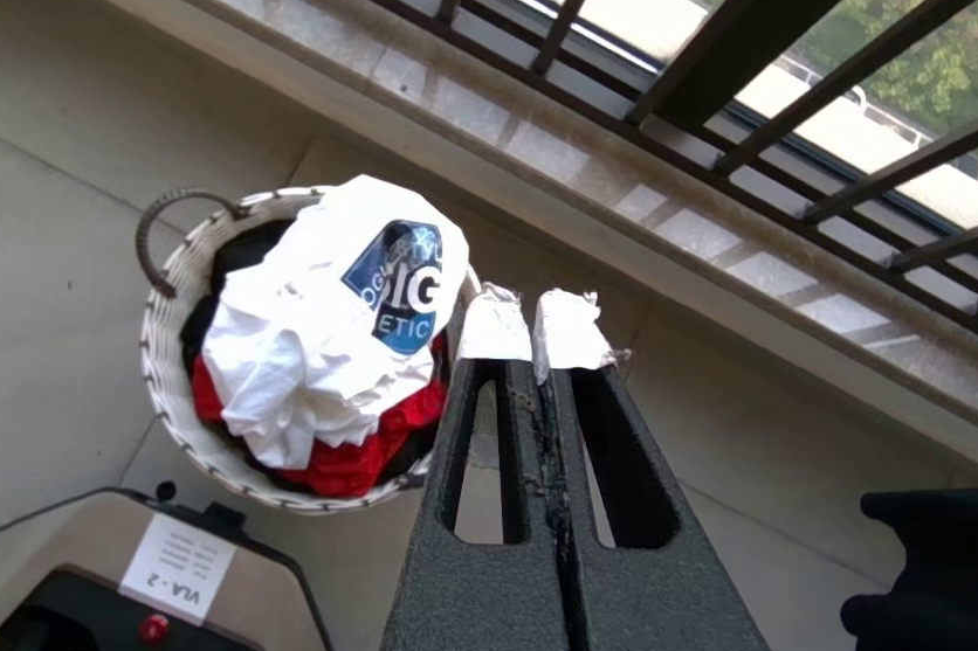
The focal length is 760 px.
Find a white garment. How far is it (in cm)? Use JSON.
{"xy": [333, 313], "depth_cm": 73.7}
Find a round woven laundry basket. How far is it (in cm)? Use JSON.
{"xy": [183, 282], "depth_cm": 87.9}
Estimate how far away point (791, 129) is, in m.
0.81
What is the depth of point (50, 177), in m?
1.20
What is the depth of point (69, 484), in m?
1.16
